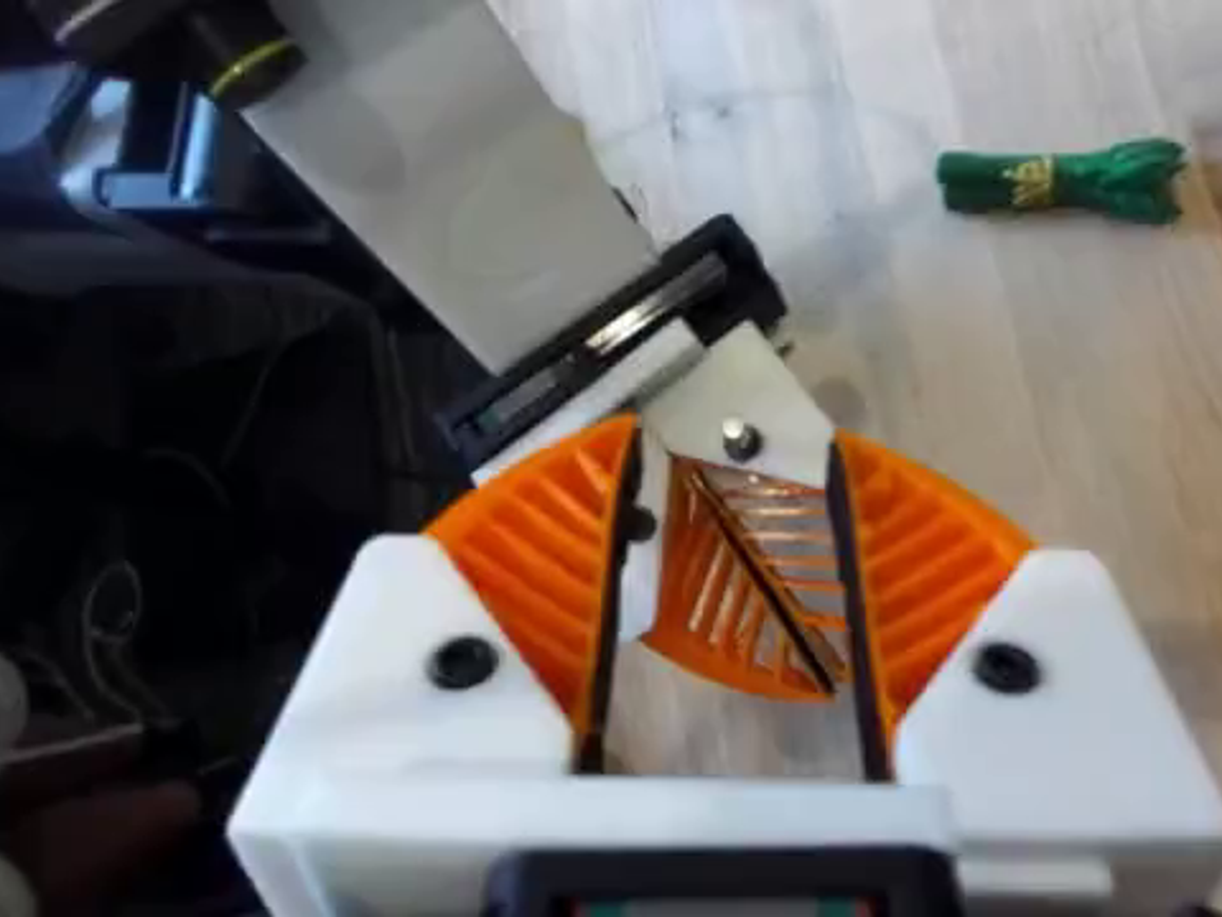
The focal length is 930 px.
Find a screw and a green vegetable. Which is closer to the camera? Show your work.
Screw: at (742, 439), depth ≈ 24.9 cm
Green vegetable: at (1065, 179), depth ≈ 39.7 cm
Depths: 24.9 < 39.7
Closer to the camera: screw
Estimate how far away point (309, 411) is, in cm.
159.5
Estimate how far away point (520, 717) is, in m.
0.114
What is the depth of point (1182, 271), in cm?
39.7
